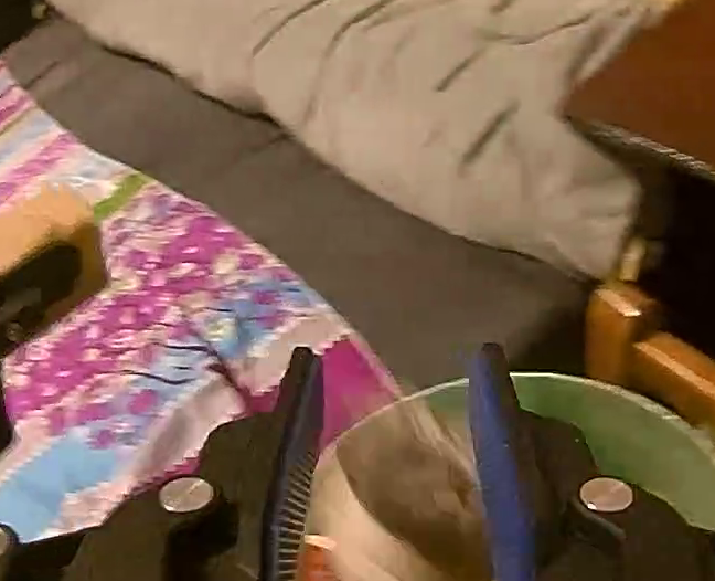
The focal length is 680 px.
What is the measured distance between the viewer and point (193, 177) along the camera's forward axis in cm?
71.4

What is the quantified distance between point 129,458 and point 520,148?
1.164 feet

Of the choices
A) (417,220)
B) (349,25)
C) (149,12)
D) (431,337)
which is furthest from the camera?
(149,12)

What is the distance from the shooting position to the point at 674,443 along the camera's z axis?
311 millimetres

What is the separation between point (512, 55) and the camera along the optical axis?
487 mm

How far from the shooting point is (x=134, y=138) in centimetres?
82.8

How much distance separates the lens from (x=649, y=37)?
1.461 ft

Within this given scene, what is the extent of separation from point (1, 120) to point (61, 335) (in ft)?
2.20

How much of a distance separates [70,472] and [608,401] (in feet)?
1.24

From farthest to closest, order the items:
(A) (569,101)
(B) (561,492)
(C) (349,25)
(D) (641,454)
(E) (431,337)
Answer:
(C) (349,25) → (E) (431,337) → (A) (569,101) → (D) (641,454) → (B) (561,492)

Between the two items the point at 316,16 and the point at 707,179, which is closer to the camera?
the point at 707,179

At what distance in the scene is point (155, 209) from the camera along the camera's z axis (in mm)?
695

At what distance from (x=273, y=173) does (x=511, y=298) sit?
0.975 feet

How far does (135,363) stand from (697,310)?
0.46m

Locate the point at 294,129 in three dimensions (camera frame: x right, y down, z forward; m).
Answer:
(-0.063, -0.155, 0.647)

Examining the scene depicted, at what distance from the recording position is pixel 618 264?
0.44 metres

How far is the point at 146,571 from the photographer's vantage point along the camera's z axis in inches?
2.92

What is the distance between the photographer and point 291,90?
63.9 centimetres

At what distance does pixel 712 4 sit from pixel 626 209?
0.20 meters

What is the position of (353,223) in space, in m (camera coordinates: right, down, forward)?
(-0.003, -0.057, 0.576)

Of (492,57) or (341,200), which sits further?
(341,200)

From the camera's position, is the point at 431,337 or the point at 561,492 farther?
the point at 431,337

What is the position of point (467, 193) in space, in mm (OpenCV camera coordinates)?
(81, -71, 496)
